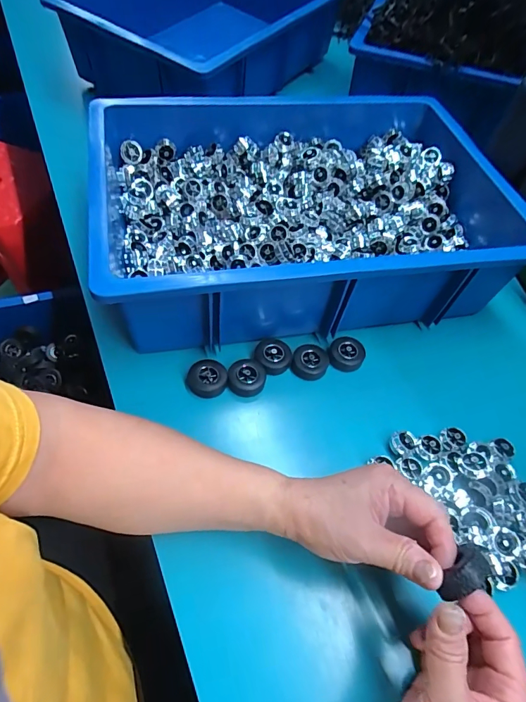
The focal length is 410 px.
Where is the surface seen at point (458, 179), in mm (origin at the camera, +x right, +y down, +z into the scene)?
(257, -224, 555)

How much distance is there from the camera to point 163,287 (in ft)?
1.090

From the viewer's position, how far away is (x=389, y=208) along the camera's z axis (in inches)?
21.65

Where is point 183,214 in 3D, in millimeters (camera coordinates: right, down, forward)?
(-99, -167, 517)

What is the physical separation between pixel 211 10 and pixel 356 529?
117.3cm

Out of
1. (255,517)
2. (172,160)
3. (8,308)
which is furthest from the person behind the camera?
(8,308)

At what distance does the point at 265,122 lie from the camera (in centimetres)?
57.4

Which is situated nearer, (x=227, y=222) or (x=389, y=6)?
(x=227, y=222)

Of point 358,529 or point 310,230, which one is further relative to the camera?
point 310,230

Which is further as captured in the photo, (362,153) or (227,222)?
(362,153)

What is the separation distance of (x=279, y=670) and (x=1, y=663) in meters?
0.182

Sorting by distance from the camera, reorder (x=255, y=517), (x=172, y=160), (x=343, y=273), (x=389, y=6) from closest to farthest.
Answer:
(x=255, y=517) → (x=343, y=273) → (x=172, y=160) → (x=389, y=6)

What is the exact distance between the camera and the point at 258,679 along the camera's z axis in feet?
0.903

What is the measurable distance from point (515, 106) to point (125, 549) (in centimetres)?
70.0

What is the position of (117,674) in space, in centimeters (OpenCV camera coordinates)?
(-12.9, 28.9, 34.7)

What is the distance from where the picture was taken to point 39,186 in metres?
0.986

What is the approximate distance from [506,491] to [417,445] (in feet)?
0.280

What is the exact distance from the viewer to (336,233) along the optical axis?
520 mm

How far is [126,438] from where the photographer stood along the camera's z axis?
29.7cm

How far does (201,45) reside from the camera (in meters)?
1.057

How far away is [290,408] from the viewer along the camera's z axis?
1.763ft

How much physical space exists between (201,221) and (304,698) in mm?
465

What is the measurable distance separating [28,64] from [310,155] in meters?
0.897
